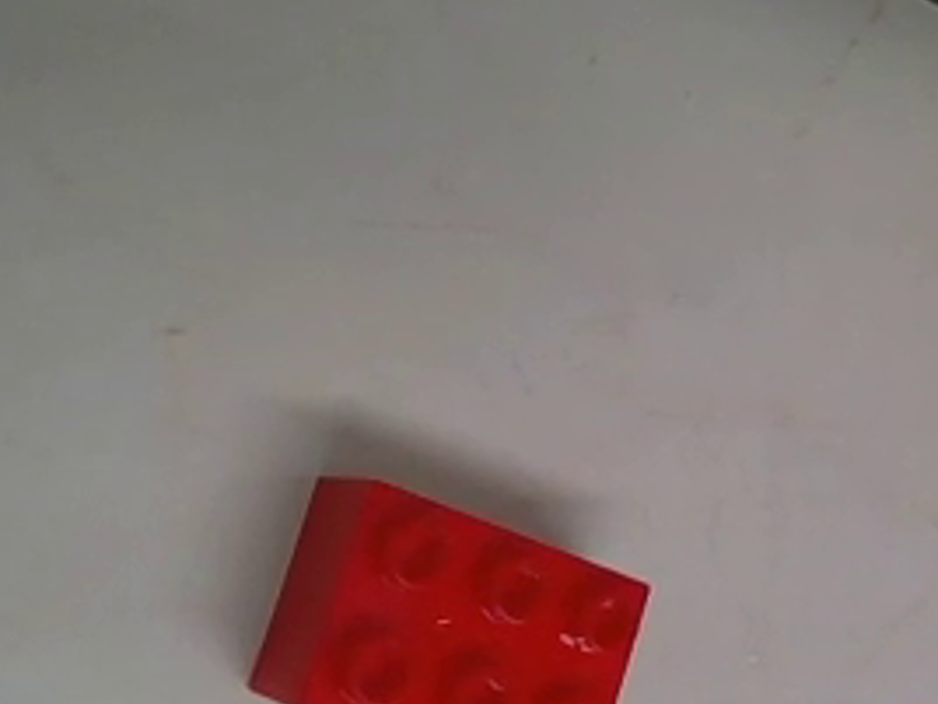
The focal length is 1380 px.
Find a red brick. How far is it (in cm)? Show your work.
Position in the image: (449, 628)
Endpoints: (286, 577), (621, 691)
Span in the image = √((621 − 286)² + (691 − 577)²) = 354 px
True span ≈ 5.1 cm
Depth = focal length × true span ÷ span in the image = 1380 × 5.1 ÷ 354 = 19.9 cm
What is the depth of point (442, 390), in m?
0.206
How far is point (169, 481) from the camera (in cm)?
18.4
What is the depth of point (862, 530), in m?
0.259
